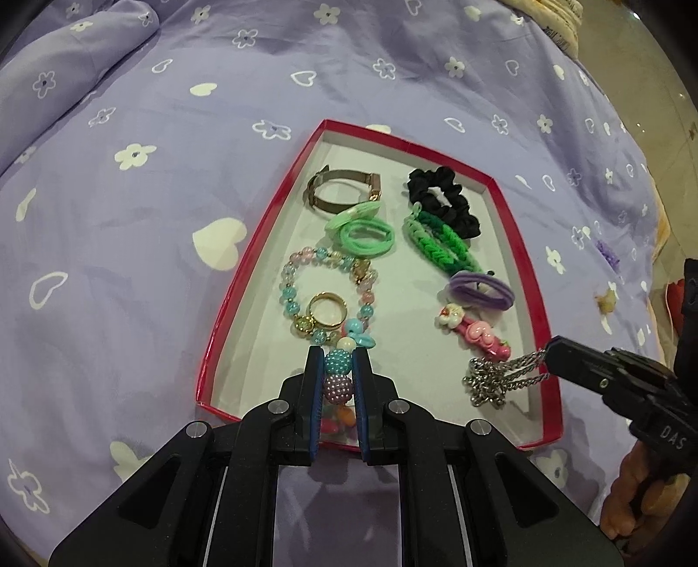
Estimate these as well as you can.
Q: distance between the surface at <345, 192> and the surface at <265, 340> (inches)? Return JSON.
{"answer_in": 6}
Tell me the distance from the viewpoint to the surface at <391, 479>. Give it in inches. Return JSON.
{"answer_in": 4}
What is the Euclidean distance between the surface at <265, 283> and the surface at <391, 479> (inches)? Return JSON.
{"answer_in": 5}
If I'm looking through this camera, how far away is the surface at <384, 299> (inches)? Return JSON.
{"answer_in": 7}
